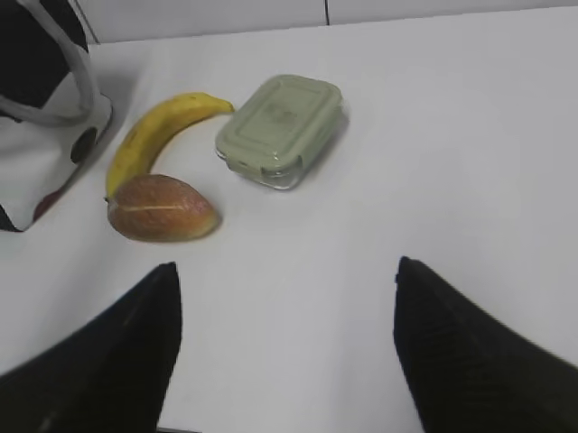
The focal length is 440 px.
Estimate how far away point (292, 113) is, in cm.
47.1
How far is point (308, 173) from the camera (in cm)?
49.4
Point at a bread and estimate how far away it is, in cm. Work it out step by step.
Location: (163, 209)
Edges: (107, 208), (215, 208)
Size in the image = 215 - 107 = 108 px
True size ≈ 10.6 cm
Distance = focal length × true size / size in the image = 440 × 10.6 / 108 = 43.2 cm
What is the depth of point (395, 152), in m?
0.493
